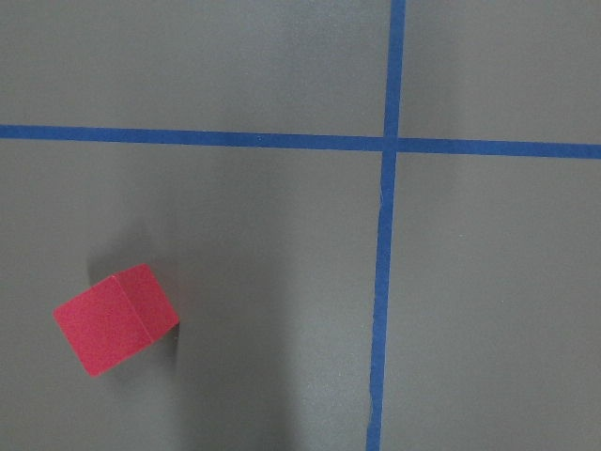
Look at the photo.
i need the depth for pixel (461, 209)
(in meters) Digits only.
0.312

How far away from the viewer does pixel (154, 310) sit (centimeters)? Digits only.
29.9

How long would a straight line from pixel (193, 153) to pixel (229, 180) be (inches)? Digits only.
1.3

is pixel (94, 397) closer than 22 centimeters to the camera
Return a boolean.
False

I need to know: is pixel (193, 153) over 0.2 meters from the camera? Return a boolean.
True

